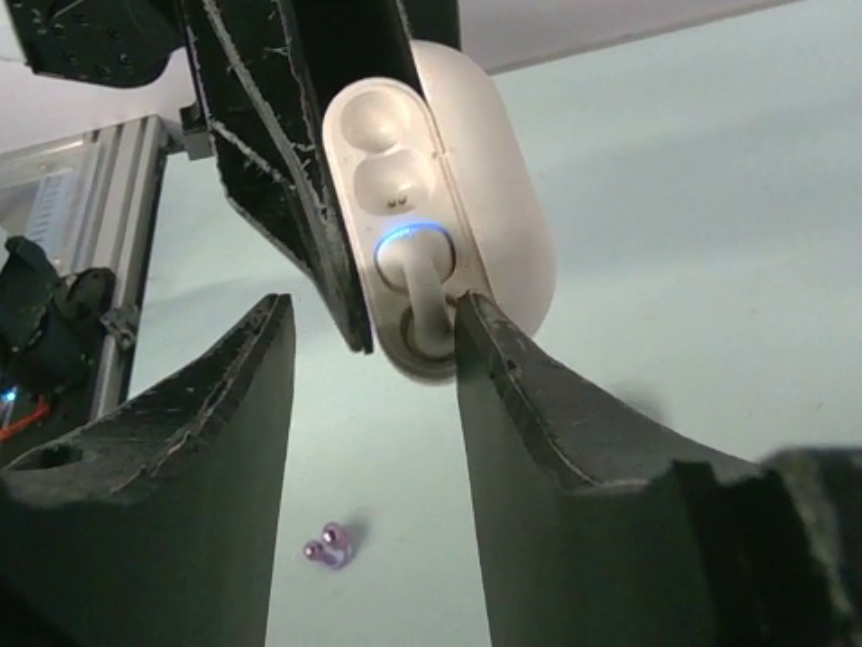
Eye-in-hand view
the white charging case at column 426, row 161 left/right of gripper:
right
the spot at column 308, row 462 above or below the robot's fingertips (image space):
below
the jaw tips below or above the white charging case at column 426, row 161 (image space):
below
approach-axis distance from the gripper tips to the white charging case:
25 mm
